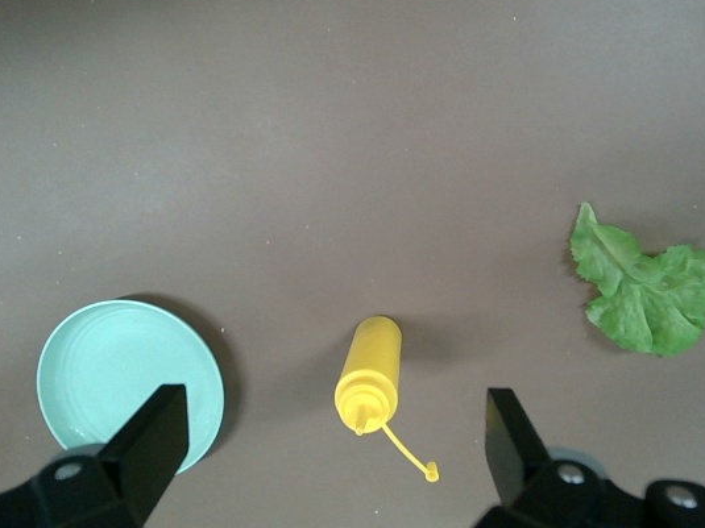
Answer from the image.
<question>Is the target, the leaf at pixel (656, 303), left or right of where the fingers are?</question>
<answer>Right, that's it.</answer>
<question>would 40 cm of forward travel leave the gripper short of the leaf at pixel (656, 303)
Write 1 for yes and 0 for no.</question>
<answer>0</answer>
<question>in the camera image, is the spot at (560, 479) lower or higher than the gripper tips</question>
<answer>In the camera image, the spot at (560, 479) appears lower than the gripper tips.</answer>
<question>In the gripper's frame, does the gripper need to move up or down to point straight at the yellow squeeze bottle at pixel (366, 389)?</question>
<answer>You'd move down.</answer>
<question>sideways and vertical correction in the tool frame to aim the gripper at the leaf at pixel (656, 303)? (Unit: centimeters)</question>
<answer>It's 28.2 cm to the right and 6.2 cm down.</answer>
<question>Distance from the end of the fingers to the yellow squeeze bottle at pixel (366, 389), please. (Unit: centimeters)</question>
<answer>Distance is 21.7 cm.</answer>
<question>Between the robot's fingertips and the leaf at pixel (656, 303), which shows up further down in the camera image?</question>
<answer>The robot's fingertips are further down in the camera image.</answer>
